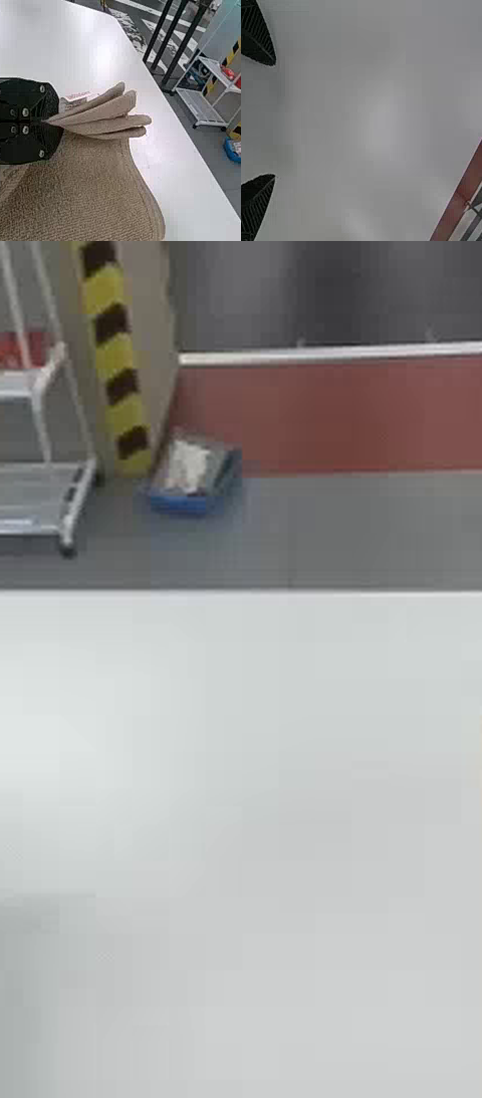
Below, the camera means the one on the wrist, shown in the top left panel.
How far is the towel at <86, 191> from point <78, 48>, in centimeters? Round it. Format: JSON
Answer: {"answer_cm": 40}
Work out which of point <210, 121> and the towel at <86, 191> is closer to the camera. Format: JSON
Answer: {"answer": "towel at <86, 191>"}
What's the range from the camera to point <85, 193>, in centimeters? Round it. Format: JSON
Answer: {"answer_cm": 25}
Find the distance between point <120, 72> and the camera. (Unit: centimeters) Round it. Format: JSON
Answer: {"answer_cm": 53}
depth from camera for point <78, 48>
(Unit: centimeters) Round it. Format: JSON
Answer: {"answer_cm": 55}
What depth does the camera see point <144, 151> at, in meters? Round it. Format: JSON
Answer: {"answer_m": 0.35}
